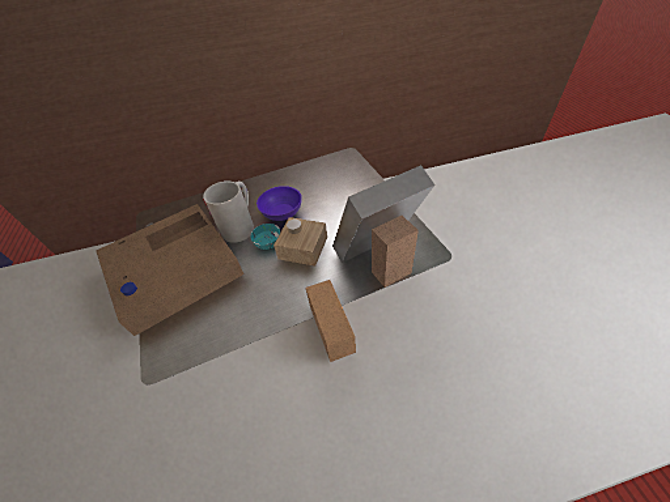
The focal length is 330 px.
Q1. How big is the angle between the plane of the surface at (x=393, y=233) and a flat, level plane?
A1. 1 degree

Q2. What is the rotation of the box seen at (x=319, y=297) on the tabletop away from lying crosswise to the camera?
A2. 70 degrees

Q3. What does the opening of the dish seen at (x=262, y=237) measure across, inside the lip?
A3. 58 mm

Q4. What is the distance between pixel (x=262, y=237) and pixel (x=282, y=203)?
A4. 110 mm

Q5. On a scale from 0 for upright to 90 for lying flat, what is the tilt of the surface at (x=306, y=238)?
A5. 89 degrees

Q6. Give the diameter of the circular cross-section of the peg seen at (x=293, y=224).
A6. 28 mm

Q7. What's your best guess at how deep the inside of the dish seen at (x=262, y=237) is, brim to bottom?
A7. 16 mm

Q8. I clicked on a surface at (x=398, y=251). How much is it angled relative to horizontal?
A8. 90 degrees

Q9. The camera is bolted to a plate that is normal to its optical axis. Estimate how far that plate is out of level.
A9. 42 degrees

